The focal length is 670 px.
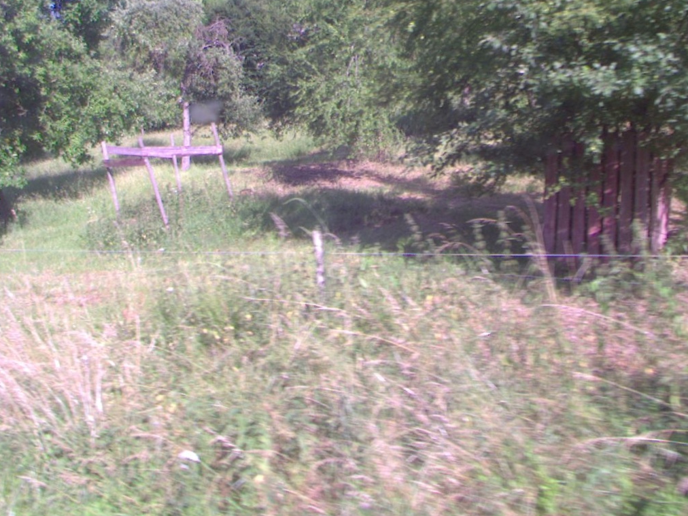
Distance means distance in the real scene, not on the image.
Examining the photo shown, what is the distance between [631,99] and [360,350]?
4345 millimetres

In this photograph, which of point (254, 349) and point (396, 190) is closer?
point (254, 349)

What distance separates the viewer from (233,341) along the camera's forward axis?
564 cm

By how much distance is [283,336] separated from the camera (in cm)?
504

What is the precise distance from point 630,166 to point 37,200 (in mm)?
15460

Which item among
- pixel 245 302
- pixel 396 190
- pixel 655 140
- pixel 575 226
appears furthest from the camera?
pixel 396 190

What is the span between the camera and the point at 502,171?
25.6 ft

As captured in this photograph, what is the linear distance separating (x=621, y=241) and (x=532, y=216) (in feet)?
12.5

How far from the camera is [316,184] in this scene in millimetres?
17196

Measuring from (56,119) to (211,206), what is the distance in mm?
6399

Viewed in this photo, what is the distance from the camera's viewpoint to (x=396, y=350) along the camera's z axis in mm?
4761

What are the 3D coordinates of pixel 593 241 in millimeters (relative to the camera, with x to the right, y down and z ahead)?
(3211, -203, 8463)

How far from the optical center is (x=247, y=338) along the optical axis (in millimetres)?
5169

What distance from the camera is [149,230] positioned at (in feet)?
38.6

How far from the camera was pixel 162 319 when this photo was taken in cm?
598

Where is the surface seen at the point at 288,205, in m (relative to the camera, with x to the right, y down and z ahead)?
(-1.15, -1.05, 13.96)

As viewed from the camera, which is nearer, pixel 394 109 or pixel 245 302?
pixel 245 302

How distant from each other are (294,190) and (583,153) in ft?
31.0

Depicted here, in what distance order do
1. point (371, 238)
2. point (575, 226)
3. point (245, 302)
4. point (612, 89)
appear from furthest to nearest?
point (371, 238) → point (575, 226) → point (612, 89) → point (245, 302)

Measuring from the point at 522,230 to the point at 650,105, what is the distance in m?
3.47

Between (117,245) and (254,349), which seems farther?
(117,245)

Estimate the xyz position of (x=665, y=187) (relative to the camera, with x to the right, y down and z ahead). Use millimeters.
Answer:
(4055, -853, 8247)

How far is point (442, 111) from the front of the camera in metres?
9.11
